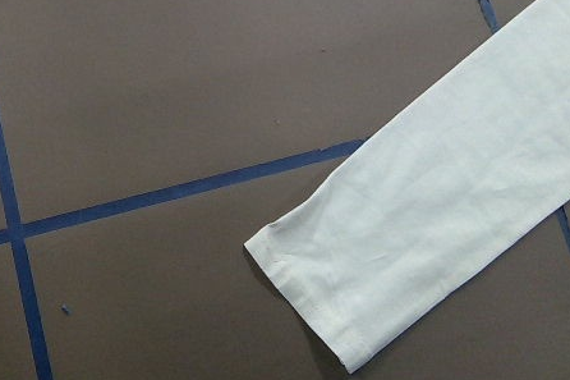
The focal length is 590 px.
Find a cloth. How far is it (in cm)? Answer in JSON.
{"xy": [514, 131], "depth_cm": 46.4}
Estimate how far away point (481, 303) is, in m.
0.435
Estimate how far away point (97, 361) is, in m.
0.408
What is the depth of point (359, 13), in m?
0.476
